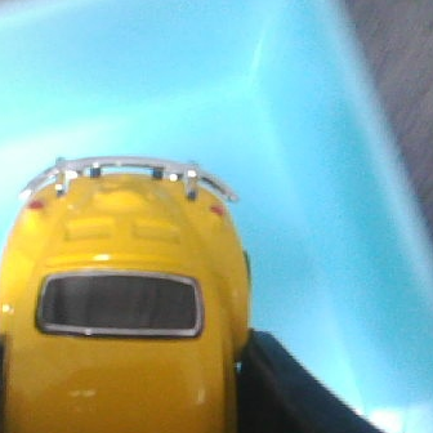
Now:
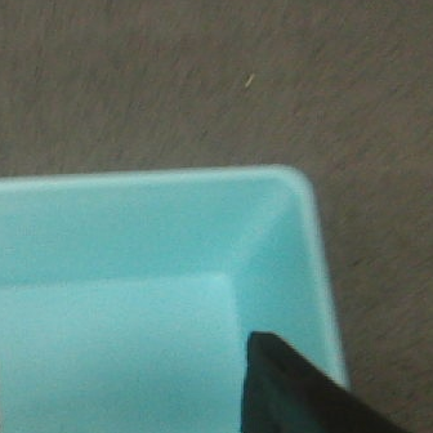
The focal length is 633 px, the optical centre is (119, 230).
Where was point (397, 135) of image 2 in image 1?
out of view
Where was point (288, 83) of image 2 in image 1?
out of view
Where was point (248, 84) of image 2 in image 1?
out of view
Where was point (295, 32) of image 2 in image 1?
out of view
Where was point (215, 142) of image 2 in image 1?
out of view
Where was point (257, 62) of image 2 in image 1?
out of view
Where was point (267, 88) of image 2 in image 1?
out of view
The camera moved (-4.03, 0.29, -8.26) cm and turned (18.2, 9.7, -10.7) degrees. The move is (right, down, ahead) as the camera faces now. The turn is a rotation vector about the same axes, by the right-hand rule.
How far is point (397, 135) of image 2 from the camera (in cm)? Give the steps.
Same point in image 1: out of view, so can't triangulate
Depth ≈ 40.6 cm
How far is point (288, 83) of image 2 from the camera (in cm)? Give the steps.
Same point in image 1: out of view, so can't triangulate
Depth ≈ 41.5 cm
